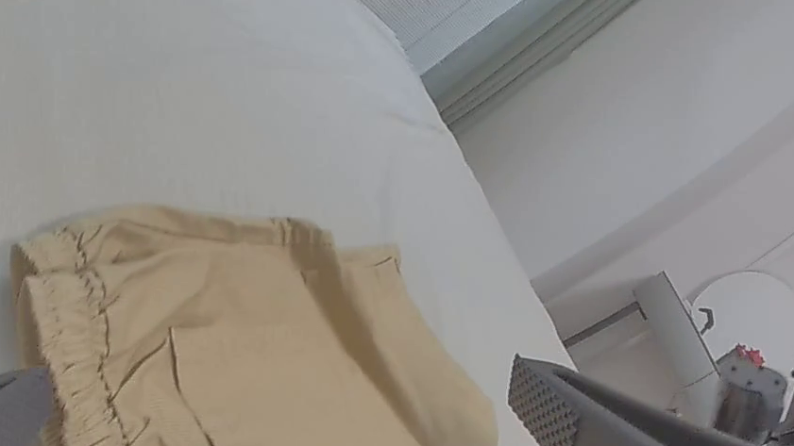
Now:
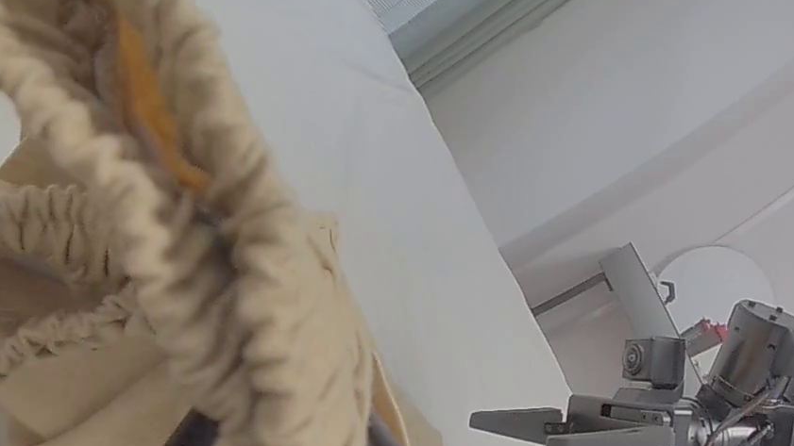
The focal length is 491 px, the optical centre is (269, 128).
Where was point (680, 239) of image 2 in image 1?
[714, 265]
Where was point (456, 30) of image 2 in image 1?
[488, 64]
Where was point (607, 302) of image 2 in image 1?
[641, 330]
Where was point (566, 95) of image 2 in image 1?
[598, 125]
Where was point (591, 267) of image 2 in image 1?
[625, 296]
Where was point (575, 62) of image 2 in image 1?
[606, 92]
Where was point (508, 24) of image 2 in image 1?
[539, 57]
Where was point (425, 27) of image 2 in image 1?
[457, 66]
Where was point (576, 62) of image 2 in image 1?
[607, 92]
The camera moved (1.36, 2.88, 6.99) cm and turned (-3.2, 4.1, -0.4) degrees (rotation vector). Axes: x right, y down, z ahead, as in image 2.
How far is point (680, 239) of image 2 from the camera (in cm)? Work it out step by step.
In image 1: (714, 265)
Lens distortion: too large to triangulate
Estimated depth ≈ 195.1 cm
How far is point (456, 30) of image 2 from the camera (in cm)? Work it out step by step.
In image 1: (488, 64)
Lens distortion: too large to triangulate
Estimated depth ≈ 186.6 cm
